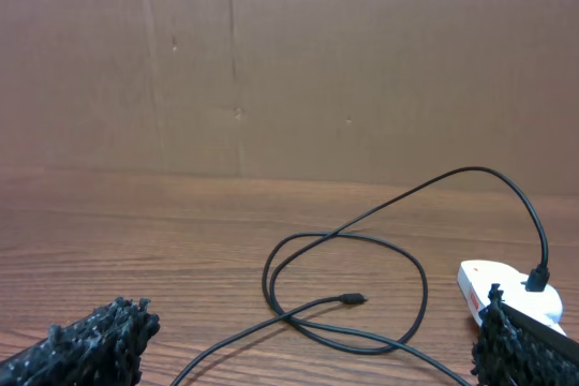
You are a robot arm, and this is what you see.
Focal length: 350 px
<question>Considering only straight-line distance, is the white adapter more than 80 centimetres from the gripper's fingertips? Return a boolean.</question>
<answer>False</answer>
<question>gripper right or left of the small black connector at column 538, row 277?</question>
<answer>left</answer>
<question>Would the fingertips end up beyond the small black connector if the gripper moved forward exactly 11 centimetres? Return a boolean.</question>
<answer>False</answer>
